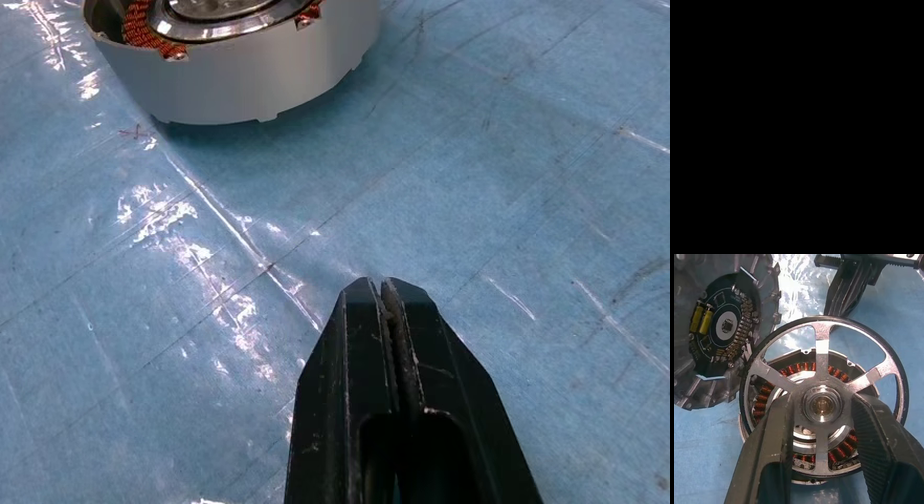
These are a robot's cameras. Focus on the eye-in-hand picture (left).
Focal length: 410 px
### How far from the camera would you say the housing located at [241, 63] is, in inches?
4.6

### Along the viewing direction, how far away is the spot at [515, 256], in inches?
4.3

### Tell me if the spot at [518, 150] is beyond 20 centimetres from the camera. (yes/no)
no

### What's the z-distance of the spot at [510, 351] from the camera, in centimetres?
9.8

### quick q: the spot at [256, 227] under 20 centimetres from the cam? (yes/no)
yes

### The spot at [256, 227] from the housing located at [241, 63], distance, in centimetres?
4.7

